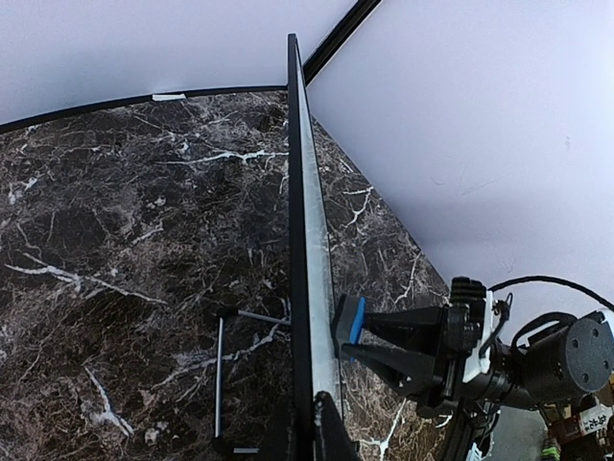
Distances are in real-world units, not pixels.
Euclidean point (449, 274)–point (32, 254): 32 inches
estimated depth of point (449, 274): 29 inches
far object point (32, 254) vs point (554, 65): point (554, 65)
